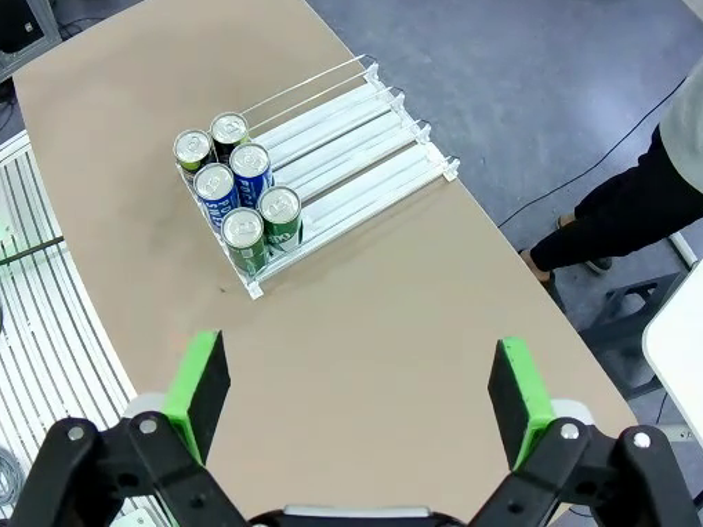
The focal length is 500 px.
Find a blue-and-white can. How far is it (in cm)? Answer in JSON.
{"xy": [249, 160], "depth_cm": 62.6}
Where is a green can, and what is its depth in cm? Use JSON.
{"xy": [279, 209], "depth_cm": 60.3}
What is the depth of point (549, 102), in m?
2.028
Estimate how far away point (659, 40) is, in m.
2.304
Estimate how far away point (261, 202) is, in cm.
60.5
